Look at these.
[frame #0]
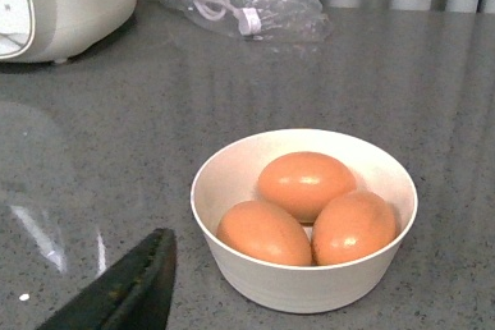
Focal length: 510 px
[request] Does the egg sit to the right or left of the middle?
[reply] right
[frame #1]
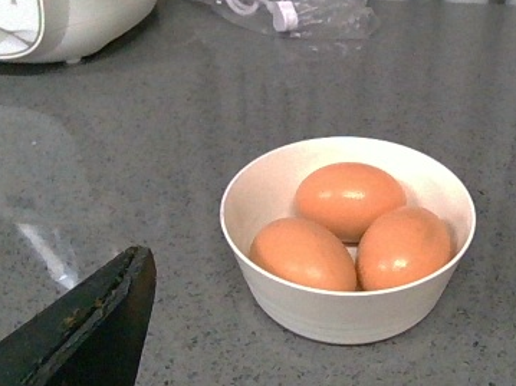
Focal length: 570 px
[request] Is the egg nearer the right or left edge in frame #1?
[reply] right
